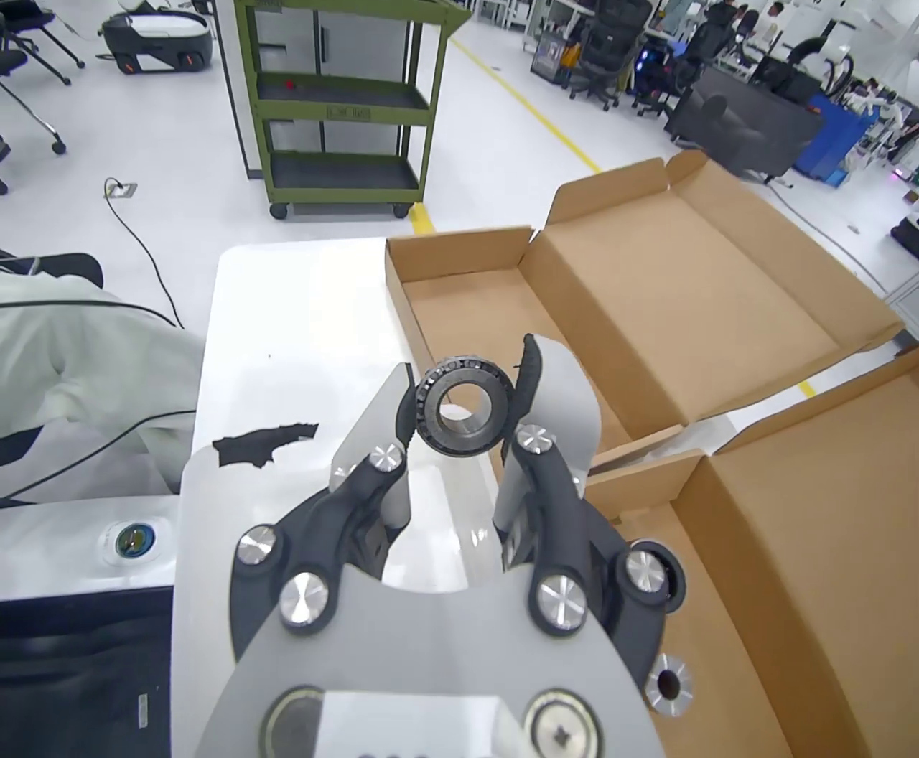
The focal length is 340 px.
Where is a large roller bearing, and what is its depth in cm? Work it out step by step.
Pixel: (474, 435)
Endpoints: (450, 455), (472, 356)
Size in the image = sqrt((472 - 450)^2 + (455 - 356)^2) = 101 px
Actual size: about 3.8 cm
Distance = focal length * actual size / size in the image = 340 * 3.8 / 101 = 12.8 cm
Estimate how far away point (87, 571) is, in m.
0.400
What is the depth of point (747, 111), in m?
2.189
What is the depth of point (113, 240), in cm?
115.9
